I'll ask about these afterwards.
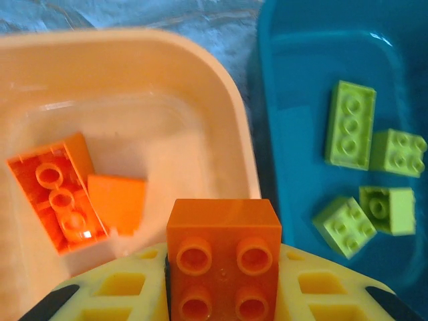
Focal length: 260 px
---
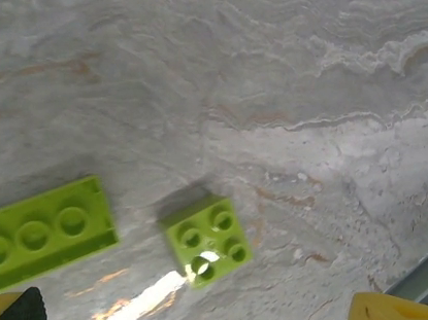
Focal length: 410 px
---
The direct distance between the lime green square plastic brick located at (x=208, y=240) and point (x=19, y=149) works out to 9.0 centimetres.
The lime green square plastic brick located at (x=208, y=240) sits 17.7 centimetres from the camera.
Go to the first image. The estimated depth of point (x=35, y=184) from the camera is 15.0 centimetres.
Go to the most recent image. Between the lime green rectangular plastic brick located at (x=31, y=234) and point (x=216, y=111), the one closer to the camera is the lime green rectangular plastic brick located at (x=31, y=234).
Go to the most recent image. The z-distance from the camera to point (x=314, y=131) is 21.9 centimetres.
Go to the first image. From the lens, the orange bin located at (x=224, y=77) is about 13.5 centimetres away.
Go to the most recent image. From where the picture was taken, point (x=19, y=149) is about 16.7 centimetres away.
